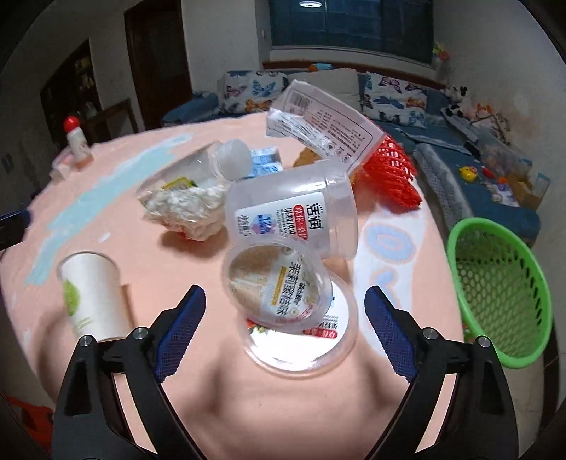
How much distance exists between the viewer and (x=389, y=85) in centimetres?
143.0

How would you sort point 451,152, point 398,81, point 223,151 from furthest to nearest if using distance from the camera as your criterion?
point 398,81 > point 451,152 > point 223,151

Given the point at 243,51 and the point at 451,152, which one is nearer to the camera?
the point at 451,152

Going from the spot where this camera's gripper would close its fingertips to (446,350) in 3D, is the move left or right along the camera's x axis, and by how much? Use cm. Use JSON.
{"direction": "right", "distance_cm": 5.8}

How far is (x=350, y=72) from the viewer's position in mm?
1470

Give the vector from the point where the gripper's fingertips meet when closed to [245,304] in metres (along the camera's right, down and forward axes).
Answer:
(-0.026, 0.012, 0.002)

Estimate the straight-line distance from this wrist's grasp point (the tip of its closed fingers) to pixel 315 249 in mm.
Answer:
38

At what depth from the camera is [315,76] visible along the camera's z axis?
1.518 meters

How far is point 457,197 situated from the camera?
814 mm

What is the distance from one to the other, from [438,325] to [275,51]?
2.861m

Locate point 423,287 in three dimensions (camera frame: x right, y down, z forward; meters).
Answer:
(0.130, 0.056, 0.170)

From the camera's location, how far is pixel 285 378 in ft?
0.414

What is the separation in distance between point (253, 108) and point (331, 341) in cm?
185.3

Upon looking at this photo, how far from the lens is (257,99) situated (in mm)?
1603

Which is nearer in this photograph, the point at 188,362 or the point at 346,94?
the point at 188,362

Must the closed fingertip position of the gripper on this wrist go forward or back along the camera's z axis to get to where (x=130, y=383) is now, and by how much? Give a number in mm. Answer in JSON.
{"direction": "back", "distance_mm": 90}

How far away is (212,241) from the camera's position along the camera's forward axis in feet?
0.728

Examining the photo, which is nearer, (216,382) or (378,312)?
(378,312)

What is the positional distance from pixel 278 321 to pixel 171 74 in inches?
109.64

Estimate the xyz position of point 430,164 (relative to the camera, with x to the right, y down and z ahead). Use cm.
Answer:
(87.4, -38.5, 106.0)

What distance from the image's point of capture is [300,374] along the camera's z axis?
0.128m

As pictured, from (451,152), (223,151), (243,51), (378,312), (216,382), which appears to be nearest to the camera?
(378,312)

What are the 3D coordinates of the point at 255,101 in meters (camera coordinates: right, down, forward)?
(-0.248, -1.062, 1.605)

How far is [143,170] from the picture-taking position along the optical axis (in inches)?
14.82

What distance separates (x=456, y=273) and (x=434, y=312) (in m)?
0.093

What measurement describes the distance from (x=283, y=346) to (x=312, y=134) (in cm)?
20.0
